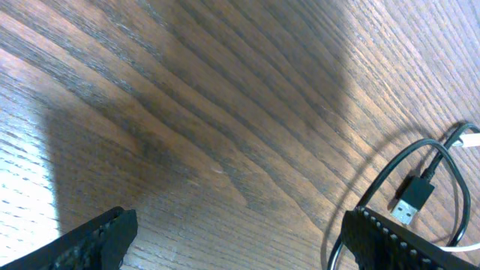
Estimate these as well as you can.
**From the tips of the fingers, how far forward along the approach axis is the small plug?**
68 mm

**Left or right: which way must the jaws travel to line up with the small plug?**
right

